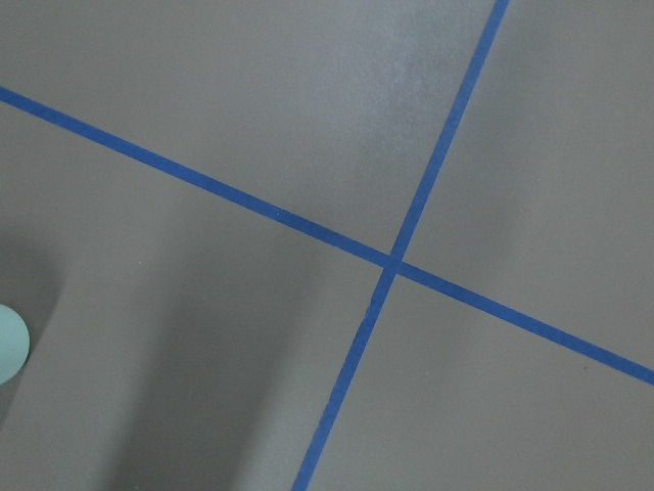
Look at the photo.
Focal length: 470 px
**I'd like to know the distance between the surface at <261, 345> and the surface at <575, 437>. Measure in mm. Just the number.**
246

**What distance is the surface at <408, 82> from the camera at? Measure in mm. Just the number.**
374

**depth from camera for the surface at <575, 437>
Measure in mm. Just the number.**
353

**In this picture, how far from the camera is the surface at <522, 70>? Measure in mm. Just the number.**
380

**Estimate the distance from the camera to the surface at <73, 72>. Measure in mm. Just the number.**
360

